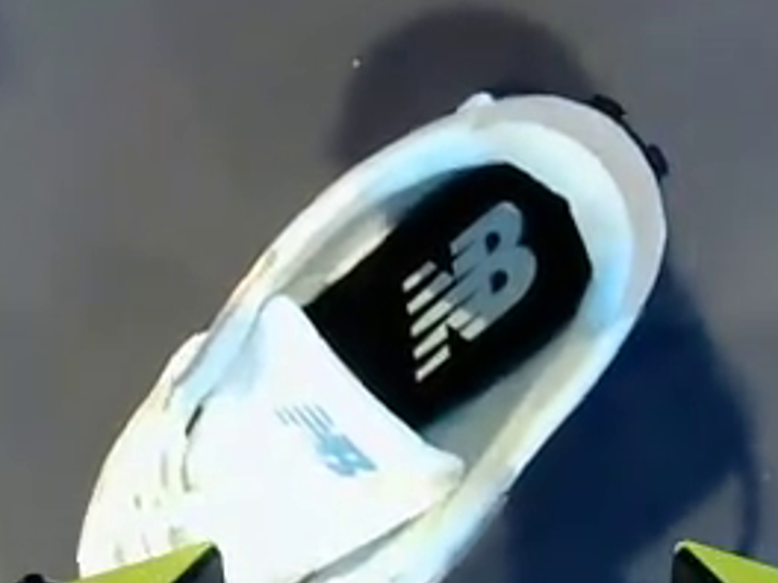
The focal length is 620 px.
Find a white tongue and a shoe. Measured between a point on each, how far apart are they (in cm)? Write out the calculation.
White tongue: at (290, 437), depth ≈ 15.8 cm
Shoe: at (384, 378), depth ≈ 20.2 cm
Offset in the image plane ≈ 2.4 cm
Depth offset = 20.2 - 15.8 = 4.4 cm
Total distance = √(offset in the image plane² + depth offset²) = √(2.4² + 4.4²) = 5.0 cm
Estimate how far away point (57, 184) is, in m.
0.24
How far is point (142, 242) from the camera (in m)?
0.25
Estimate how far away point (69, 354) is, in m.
0.26
